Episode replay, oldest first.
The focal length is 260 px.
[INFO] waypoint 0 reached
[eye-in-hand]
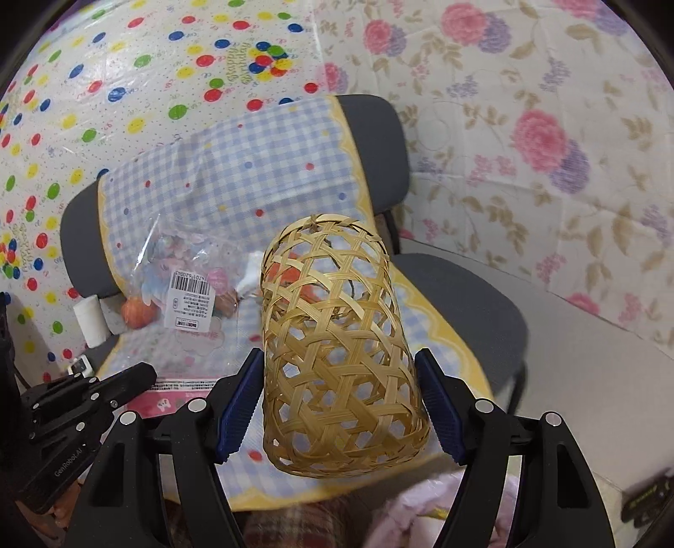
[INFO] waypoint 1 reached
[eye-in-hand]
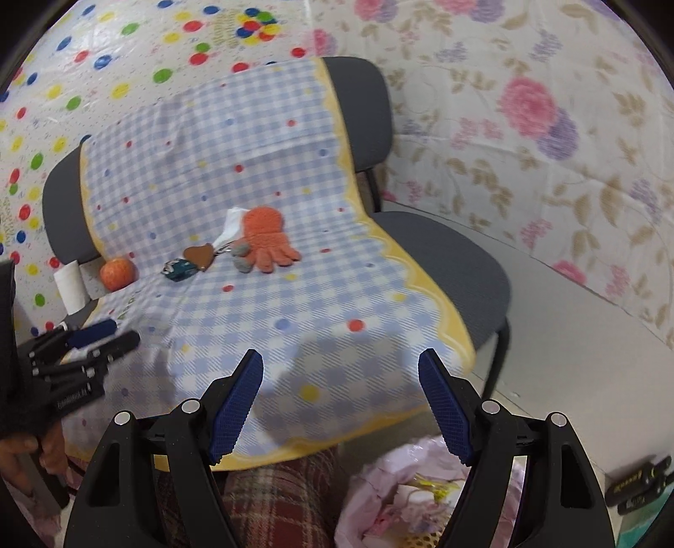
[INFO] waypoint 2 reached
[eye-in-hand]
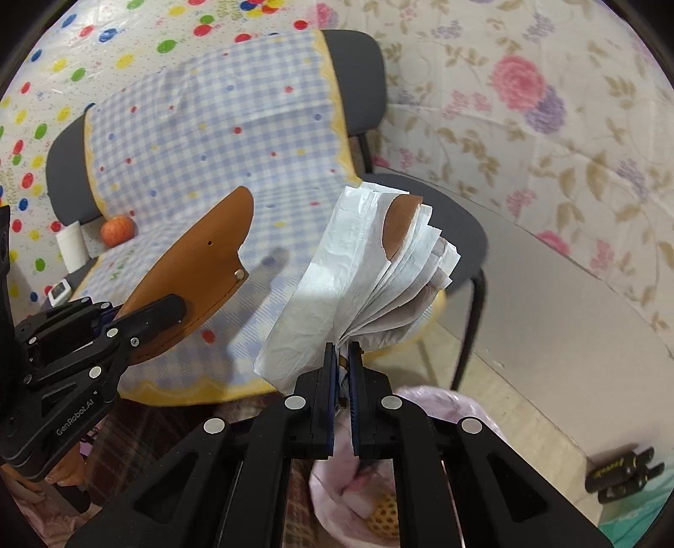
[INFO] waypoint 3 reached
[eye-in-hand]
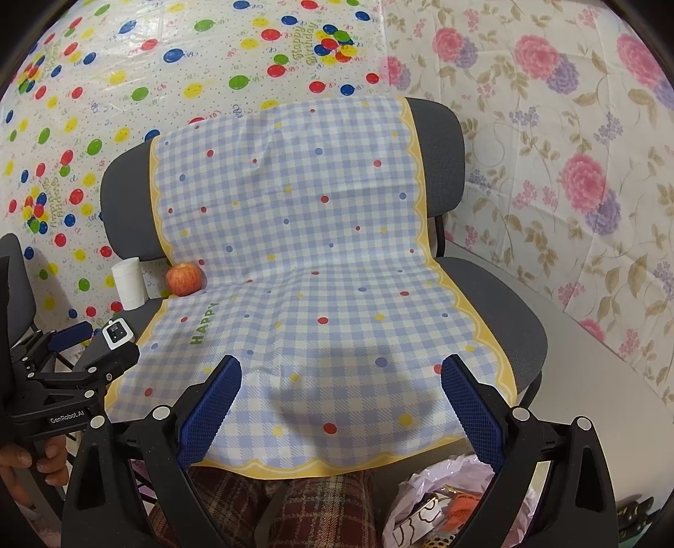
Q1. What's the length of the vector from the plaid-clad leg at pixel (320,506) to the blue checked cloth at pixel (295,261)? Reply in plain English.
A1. About 46.2 cm, straight-line.

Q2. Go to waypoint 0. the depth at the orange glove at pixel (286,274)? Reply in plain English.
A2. It's 13.3 cm away.

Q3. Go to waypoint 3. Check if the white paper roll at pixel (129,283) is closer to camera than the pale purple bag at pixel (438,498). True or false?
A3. false

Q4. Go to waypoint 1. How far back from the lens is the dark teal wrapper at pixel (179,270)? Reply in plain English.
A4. Around 35.7 cm.

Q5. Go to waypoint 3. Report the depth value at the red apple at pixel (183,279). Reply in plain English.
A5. Maybe 46.9 cm.

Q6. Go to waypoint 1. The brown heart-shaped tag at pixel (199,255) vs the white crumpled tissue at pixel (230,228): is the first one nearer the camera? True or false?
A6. true

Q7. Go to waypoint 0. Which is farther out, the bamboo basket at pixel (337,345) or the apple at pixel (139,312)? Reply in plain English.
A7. The more distant is the apple.

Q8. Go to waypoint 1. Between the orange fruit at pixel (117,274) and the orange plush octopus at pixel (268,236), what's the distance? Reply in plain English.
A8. Approximately 34.0 cm.

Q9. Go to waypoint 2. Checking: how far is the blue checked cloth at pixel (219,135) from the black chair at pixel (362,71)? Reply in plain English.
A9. approx 31.7 cm

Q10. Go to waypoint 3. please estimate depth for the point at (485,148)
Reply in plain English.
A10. I'd say 48.2 cm.

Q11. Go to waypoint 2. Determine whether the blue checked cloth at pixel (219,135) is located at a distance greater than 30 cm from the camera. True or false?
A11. true

